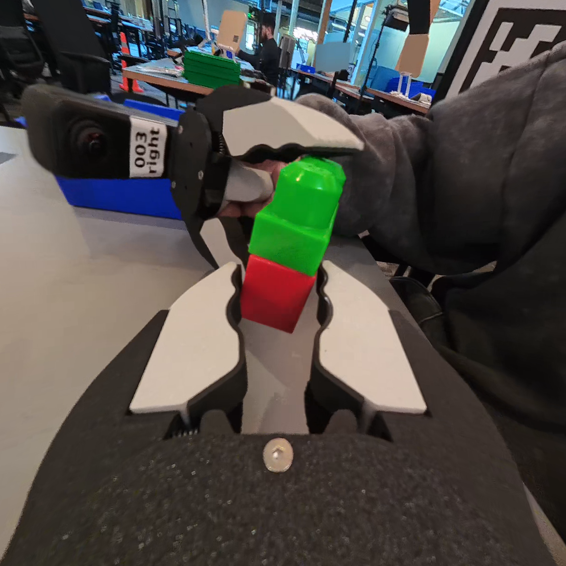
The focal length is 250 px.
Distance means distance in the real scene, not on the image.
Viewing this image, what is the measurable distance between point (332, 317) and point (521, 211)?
1.042 ft

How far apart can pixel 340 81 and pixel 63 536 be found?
4856mm

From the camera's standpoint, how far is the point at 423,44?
1.840m

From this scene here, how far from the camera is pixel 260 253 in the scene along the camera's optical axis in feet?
0.360

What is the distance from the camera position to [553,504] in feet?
0.721

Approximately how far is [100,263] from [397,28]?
3.194 m

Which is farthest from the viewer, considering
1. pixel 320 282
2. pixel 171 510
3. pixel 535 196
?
pixel 535 196

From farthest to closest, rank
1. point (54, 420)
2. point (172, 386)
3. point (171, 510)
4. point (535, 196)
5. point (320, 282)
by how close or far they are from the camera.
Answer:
1. point (535, 196)
2. point (54, 420)
3. point (320, 282)
4. point (172, 386)
5. point (171, 510)

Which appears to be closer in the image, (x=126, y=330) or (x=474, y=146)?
(x=126, y=330)

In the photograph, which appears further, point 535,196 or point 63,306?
point 535,196

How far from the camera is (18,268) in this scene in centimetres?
25.1

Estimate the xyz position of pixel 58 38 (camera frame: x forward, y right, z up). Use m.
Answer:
(1.415, -1.283, 1.397)

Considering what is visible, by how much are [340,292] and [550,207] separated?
30.8cm

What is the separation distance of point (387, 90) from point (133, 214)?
3.301 meters

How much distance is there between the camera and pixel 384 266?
1.425 meters

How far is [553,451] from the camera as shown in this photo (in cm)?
23.3

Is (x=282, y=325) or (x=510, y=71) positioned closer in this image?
(x=282, y=325)

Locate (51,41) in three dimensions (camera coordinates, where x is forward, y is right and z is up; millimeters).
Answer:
(1376, -1289, 1342)

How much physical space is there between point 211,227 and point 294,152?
0.082 m

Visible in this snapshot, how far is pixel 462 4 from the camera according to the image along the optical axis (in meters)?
3.689

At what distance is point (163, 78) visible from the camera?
1305 millimetres

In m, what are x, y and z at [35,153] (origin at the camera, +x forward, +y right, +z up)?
(0.135, -0.135, 0.071)

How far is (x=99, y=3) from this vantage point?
177.85 inches
